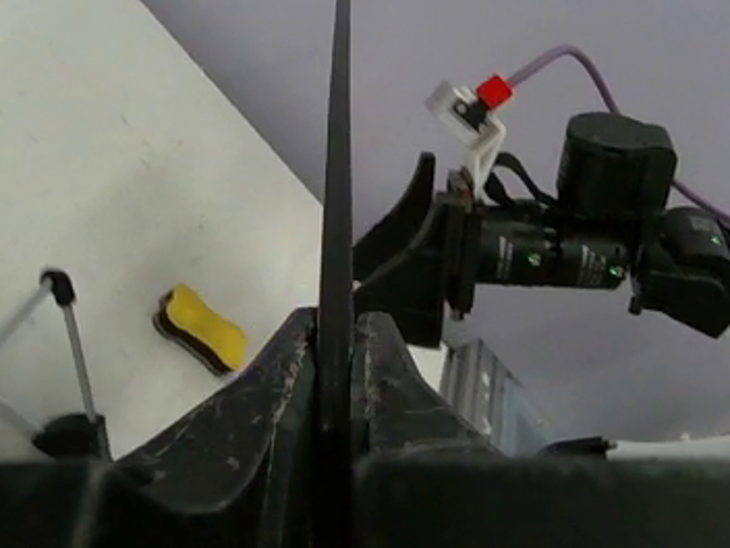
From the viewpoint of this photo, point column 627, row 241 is 53 cm away.
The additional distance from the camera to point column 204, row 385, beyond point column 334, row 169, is 41 cm.
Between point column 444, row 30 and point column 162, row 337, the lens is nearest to point column 162, row 337.
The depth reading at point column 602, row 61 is 79 cm.
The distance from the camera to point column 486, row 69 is 82 cm.
